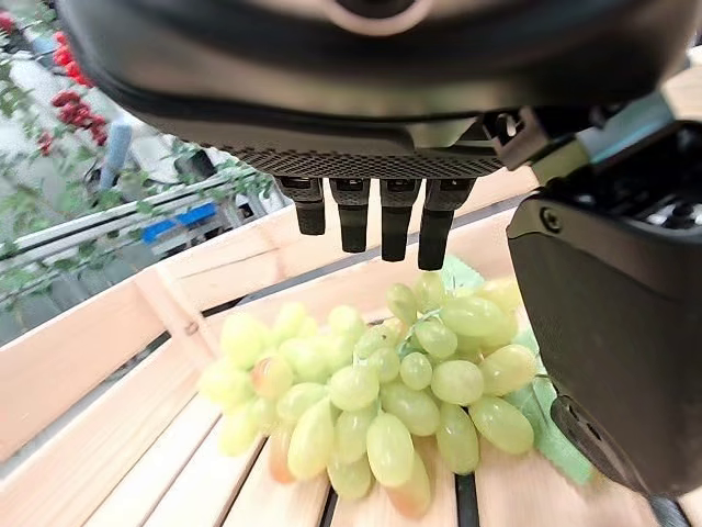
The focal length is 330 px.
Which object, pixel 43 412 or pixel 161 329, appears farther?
pixel 161 329

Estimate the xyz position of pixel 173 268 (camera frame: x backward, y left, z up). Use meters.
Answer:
(-0.351, 0.204, 0.006)

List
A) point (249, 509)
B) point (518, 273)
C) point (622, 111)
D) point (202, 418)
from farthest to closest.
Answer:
point (202, 418)
point (249, 509)
point (518, 273)
point (622, 111)

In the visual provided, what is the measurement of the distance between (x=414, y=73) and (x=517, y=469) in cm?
14.6

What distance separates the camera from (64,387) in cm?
25.3

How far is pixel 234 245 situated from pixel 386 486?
0.266m

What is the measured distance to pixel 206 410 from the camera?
28.5 centimetres

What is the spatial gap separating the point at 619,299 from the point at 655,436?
3.3 cm

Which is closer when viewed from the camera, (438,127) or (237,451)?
(438,127)

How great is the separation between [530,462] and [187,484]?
0.691ft

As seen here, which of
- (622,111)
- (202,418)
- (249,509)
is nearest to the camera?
(622,111)

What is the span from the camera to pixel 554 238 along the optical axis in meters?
0.066

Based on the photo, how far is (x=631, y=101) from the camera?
51 mm

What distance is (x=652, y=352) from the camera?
0.060m

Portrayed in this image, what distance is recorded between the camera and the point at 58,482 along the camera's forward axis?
0.700 feet

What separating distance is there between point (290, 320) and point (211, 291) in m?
0.165

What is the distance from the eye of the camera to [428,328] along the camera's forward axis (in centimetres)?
16.0

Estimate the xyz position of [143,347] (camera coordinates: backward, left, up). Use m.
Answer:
(-0.315, 0.213, -0.070)

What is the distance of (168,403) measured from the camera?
0.967 ft

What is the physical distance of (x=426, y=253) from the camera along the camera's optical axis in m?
0.163

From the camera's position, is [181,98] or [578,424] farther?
[578,424]

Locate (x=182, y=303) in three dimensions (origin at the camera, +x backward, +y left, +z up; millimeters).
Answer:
(-349, 194, -31)
